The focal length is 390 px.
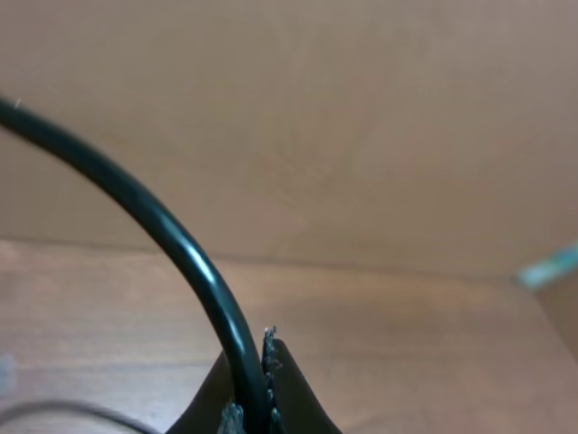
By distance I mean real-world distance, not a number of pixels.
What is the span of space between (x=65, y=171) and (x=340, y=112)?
317 mm

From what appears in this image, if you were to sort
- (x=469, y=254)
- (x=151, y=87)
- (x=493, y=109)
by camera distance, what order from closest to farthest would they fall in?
(x=151, y=87) → (x=493, y=109) → (x=469, y=254)

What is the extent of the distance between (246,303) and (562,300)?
801 mm

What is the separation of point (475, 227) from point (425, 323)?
0.663ft

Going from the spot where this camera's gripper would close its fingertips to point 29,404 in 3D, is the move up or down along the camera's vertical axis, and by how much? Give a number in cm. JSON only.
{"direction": "down", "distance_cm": 16.4}

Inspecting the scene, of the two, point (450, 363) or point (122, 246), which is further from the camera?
point (450, 363)

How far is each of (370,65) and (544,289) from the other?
2.849 ft

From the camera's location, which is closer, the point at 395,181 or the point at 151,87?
the point at 151,87

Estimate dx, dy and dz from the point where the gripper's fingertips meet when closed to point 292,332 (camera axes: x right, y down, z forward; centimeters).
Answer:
(1.2, 14.3, 51.0)

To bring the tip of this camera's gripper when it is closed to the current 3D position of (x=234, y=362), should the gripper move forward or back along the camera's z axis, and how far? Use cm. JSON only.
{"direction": "back", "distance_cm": 2.3}

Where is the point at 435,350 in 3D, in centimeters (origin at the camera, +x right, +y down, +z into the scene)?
(26.5, 24.3, 73.0)

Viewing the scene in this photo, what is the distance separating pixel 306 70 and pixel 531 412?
75.6cm

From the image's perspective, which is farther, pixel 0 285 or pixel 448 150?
pixel 448 150

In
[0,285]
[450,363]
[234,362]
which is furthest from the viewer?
[450,363]

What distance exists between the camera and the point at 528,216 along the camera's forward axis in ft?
2.48

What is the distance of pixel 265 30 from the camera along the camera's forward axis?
35.0cm

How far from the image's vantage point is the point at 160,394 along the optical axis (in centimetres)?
45.9

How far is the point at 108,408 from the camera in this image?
424mm

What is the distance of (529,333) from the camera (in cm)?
90.6

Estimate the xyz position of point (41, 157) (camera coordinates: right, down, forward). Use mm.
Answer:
(-264, -64, 398)

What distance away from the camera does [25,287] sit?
0.46 metres

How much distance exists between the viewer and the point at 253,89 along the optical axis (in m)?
0.40

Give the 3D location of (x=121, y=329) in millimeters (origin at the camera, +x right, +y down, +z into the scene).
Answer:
(-214, 143, 482)

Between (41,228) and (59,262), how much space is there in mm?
50

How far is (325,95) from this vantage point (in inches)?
16.69

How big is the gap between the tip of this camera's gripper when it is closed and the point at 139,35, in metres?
0.32

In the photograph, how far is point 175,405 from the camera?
1.508ft
